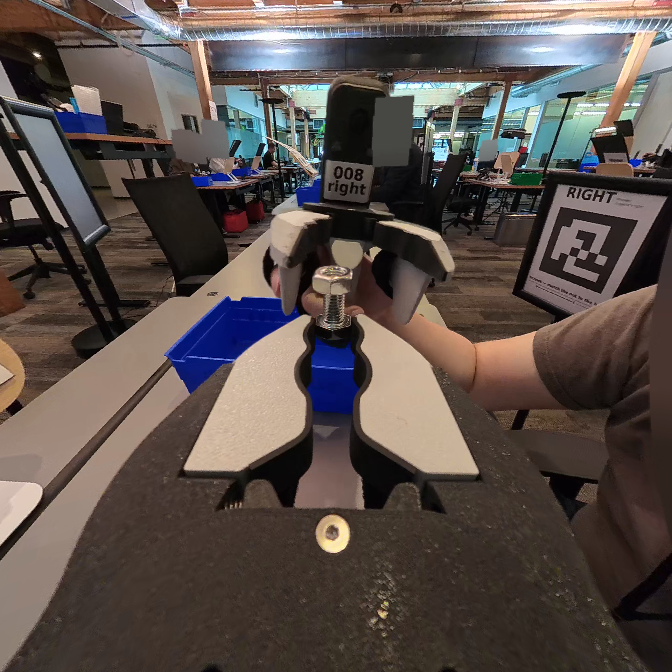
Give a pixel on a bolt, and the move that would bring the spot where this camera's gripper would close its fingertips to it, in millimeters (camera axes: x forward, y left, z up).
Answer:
(331, 307), offset (-22, 1, 4)

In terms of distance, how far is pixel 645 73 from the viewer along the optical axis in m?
4.80

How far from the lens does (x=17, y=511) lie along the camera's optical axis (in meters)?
0.32

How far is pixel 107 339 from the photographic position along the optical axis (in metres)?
1.80

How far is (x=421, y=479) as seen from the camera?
0.06 m

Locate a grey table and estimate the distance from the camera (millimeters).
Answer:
(109, 367), 544 millimeters

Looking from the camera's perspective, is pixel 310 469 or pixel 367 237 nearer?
pixel 367 237

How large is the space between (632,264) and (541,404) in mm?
437

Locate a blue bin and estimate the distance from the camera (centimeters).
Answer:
[232,338], 60.5 centimeters

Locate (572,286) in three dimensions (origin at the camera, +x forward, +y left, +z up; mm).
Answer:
(655, -550, 114)

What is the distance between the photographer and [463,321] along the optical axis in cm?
214.7

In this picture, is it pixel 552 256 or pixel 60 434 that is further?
pixel 552 256

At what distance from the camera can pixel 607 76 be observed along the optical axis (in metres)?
4.89

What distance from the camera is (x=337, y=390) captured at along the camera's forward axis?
1.349ft

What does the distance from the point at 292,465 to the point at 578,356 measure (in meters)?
0.36

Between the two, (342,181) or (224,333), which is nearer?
(342,181)

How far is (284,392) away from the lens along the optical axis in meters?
0.08

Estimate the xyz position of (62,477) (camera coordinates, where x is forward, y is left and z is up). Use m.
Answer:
(0.357, 0.347, -0.180)

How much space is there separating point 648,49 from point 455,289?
5699 mm

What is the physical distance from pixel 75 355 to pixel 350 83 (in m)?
2.30
